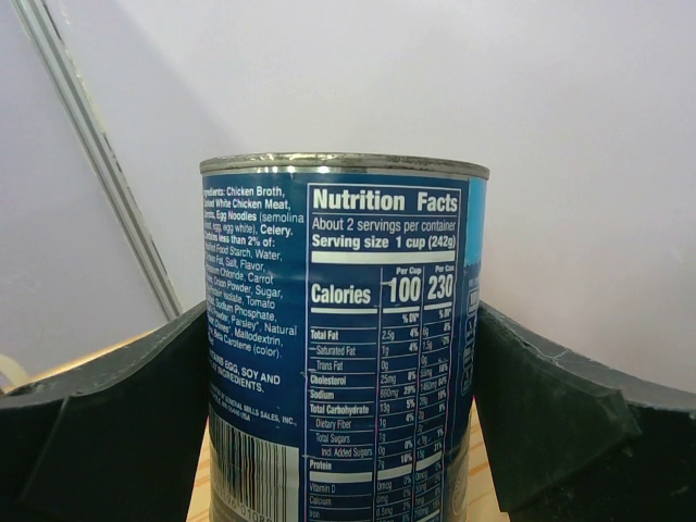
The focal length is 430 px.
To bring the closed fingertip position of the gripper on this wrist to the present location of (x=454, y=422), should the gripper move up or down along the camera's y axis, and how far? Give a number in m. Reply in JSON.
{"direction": "down", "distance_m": 0.025}

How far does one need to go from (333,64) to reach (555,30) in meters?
0.192

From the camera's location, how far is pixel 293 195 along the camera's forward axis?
88mm

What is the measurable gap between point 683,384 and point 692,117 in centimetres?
21.3

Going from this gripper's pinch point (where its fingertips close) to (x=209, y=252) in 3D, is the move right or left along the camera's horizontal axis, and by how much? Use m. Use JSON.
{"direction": "left", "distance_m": 0.034}

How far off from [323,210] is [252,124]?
446mm

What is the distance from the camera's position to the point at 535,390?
91mm

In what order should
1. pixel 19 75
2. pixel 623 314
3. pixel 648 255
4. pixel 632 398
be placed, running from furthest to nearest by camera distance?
1. pixel 19 75
2. pixel 623 314
3. pixel 648 255
4. pixel 632 398

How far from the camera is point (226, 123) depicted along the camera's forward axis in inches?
20.50

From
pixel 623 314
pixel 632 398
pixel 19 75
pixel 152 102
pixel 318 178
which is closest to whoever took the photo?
pixel 632 398

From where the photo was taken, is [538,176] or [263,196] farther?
[538,176]

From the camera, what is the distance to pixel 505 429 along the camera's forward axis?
108 millimetres

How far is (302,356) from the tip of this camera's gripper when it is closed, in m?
0.057

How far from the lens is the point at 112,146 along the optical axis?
0.734 metres

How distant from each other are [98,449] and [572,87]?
335 millimetres

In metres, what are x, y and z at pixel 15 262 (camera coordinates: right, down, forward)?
(-0.532, 0.000, 0.673)

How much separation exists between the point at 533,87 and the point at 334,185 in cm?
28.3

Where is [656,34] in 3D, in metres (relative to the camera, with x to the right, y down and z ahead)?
(0.187, -0.139, 0.256)

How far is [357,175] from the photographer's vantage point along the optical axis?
3.41 inches

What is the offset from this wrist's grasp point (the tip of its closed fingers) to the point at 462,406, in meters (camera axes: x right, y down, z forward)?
(0.032, 0.021, -0.037)

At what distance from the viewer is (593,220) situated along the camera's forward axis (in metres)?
0.324

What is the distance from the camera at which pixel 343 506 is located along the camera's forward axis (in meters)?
0.098

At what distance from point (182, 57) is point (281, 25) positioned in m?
0.175

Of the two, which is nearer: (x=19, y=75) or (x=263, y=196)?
(x=263, y=196)

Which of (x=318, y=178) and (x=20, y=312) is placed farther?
(x=20, y=312)

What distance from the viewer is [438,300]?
9.9 centimetres

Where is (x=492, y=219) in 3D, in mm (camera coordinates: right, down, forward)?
(127, -38, 372)
